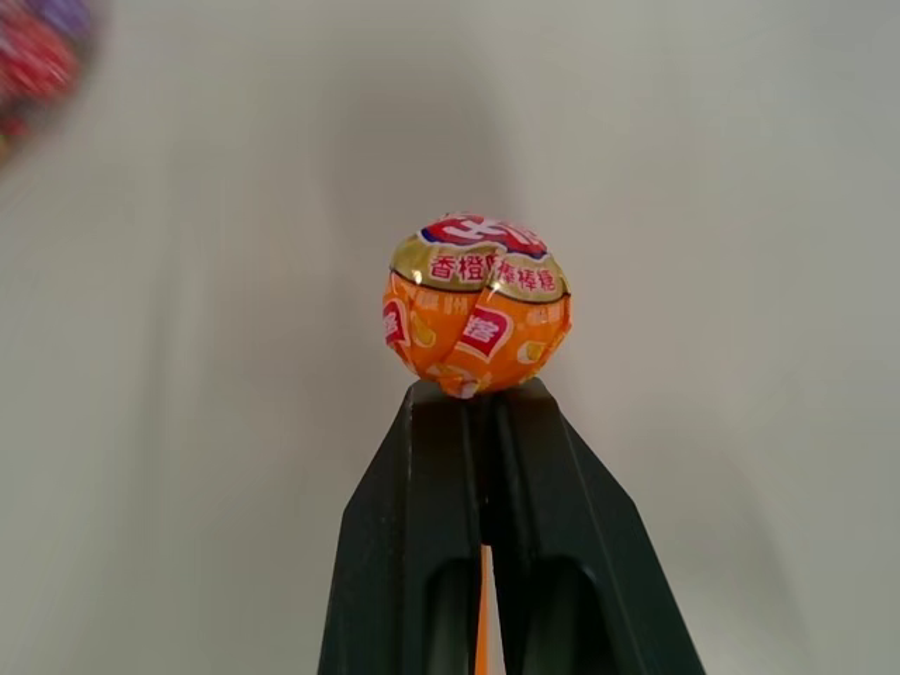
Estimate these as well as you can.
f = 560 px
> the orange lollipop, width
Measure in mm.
About 28 millimetres
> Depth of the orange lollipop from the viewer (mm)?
About 73 millimetres
